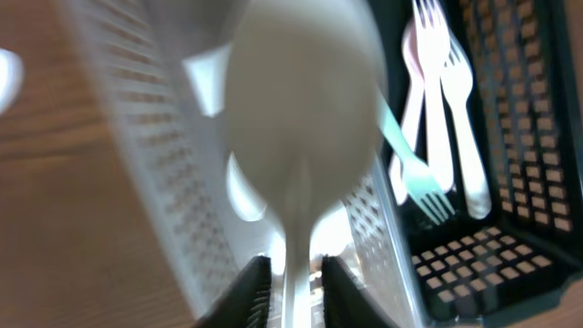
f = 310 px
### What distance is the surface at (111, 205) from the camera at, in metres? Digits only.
0.255

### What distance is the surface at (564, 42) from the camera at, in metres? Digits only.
0.175

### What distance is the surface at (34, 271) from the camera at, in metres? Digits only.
0.258

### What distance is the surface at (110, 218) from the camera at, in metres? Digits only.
0.256

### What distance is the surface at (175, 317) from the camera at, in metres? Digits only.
0.275

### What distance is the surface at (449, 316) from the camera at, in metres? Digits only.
0.201

